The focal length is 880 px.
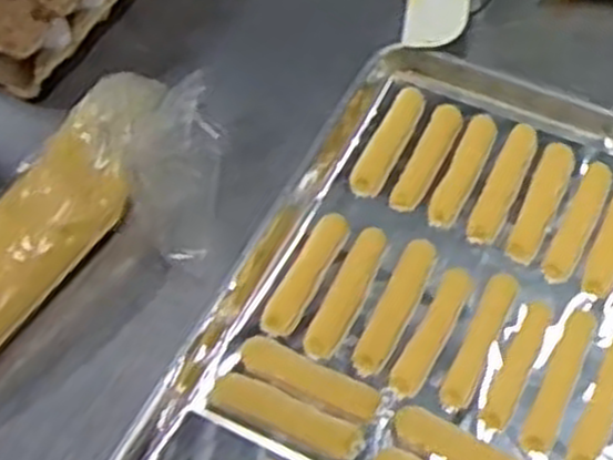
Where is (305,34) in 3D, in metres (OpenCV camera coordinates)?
(0.002, -0.187, 0.851)

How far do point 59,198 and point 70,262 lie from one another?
0.05 meters

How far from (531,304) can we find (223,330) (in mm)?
219

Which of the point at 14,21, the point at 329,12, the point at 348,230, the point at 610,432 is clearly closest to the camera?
the point at 610,432

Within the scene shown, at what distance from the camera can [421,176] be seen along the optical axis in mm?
698

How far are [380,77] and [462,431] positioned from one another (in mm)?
293

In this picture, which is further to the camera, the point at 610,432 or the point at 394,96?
the point at 394,96

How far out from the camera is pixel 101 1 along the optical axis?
82.5 cm

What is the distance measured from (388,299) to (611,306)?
0.16 metres

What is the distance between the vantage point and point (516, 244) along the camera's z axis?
662 mm

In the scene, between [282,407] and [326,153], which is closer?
[282,407]

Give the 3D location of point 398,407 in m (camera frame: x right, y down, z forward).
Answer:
(0.067, 0.120, 0.627)

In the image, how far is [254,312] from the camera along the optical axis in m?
0.67

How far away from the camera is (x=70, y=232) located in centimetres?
70.0

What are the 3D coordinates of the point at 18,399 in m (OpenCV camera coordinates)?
(-0.189, 0.113, 0.697)

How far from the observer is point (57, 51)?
0.80 meters

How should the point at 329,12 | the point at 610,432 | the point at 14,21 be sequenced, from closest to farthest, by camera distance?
the point at 610,432 < the point at 14,21 < the point at 329,12

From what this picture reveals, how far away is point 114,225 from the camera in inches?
28.92

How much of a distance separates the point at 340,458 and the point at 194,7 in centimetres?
44.4

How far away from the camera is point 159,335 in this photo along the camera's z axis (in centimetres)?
70.2

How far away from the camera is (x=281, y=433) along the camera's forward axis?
631 millimetres

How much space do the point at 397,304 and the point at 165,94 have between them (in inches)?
10.30

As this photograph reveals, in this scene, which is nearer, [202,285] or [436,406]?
[436,406]
